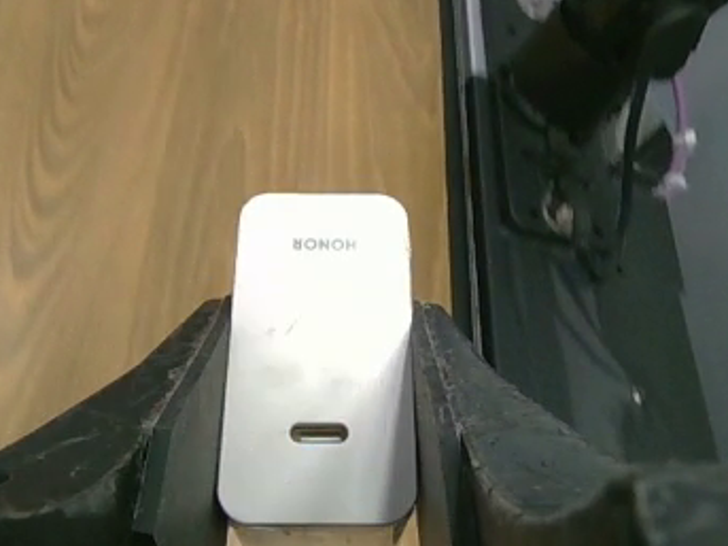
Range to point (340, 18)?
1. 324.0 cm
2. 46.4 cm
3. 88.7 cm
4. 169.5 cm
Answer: 2
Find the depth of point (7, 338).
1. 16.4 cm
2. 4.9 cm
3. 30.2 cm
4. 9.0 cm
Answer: 3
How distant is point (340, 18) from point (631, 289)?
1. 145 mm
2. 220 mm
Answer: 2
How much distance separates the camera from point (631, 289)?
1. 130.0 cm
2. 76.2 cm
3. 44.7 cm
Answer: 3
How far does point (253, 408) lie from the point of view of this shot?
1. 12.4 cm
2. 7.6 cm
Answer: 1
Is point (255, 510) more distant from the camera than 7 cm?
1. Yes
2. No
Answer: 1
